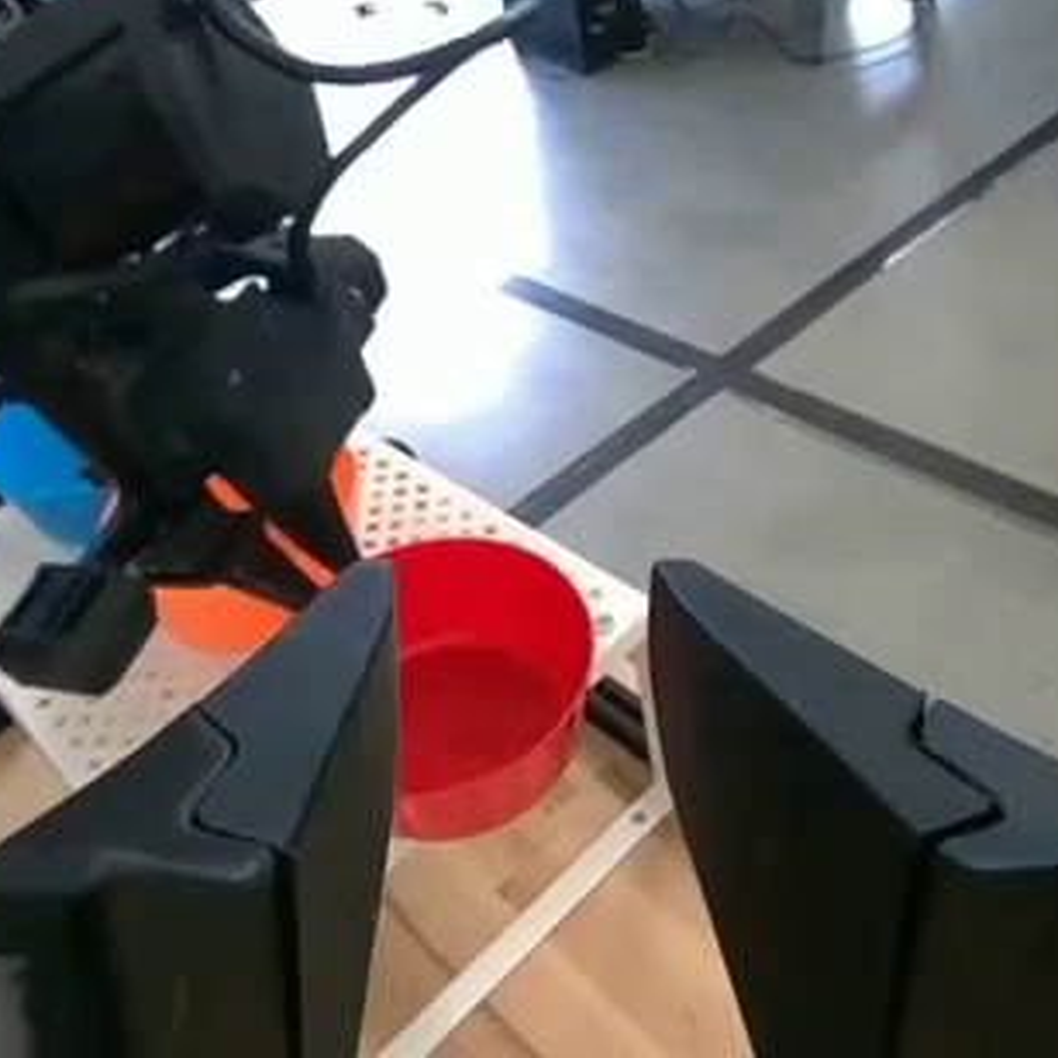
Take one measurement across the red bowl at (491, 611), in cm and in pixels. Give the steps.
Physical size ≈ 10.7 cm
Edges: (485, 541), (499, 826)
Size in pixels = sqrt((499 - 485)^2 + (826 - 541)^2) = 285 px
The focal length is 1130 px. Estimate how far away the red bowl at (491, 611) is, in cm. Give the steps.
Depth = focal length * physical size / size in pixels = 1130 * 10.7 / 285 = 42.4 cm
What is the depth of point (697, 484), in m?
1.94
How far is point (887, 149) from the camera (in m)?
2.76
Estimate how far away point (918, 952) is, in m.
0.06
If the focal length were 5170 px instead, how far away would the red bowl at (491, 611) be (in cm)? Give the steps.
Depth = focal length * physical size / size in pixels = 5170 * 10.7 / 285 = 194.1 cm
